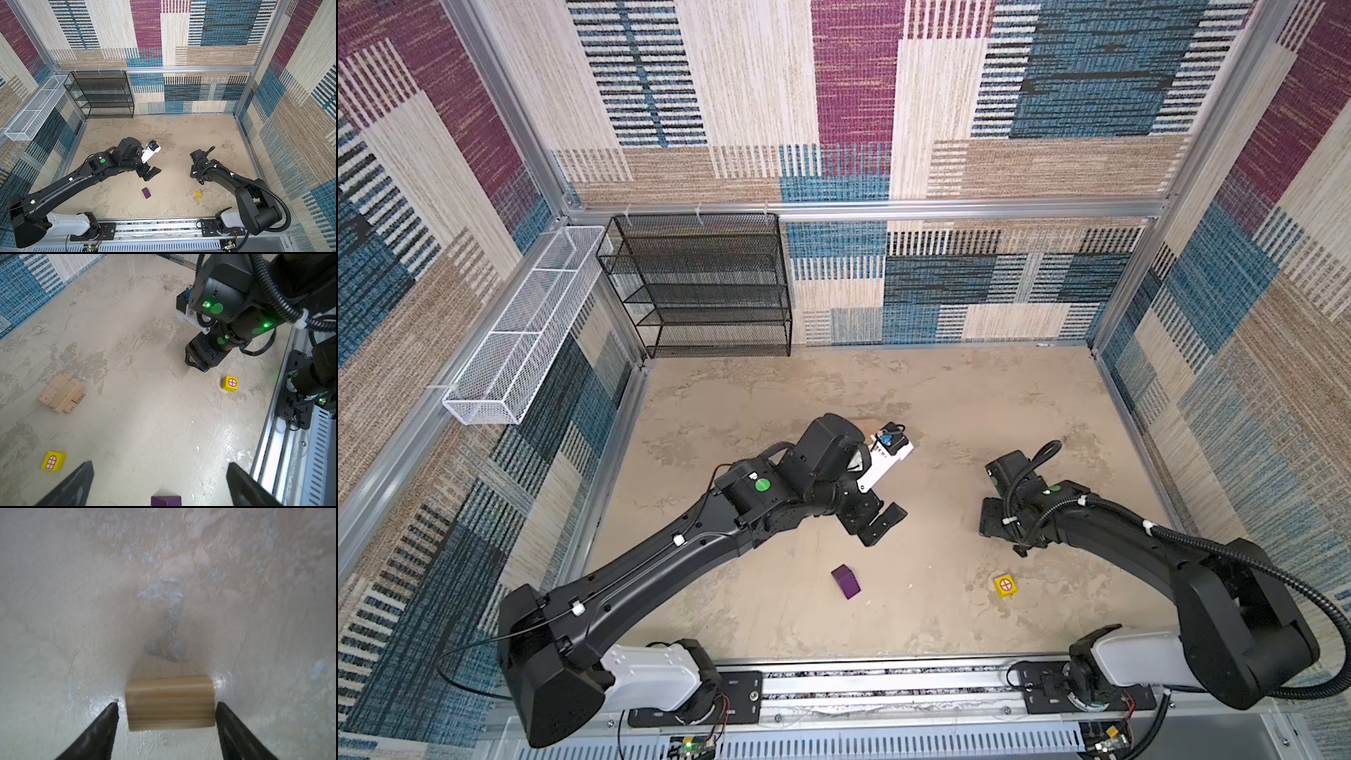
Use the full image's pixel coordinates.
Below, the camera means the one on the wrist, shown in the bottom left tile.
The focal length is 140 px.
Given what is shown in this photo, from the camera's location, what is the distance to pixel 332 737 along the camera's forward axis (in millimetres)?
113

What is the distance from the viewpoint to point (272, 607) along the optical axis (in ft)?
0.33

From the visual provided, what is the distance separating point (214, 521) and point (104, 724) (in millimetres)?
133

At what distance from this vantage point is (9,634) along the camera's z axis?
0.10 meters

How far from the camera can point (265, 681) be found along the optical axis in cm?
10.8

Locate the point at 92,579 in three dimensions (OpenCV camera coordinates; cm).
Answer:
(-5.3, -3.6, 9.9)

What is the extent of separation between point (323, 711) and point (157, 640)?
13.7 cm

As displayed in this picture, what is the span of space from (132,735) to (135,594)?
10.3cm

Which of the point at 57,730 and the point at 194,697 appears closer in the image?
the point at 194,697

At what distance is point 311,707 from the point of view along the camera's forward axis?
0.11 metres

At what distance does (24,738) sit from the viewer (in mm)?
116

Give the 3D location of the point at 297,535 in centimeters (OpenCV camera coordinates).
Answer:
(8.6, -6.1, 9.5)

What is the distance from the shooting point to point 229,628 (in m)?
0.10

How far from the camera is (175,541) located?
0.10 meters

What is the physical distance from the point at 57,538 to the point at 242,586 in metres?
0.13

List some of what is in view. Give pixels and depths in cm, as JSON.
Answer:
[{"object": "brick", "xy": [169, 702], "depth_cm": 9.4}]

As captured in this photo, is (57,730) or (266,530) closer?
(266,530)
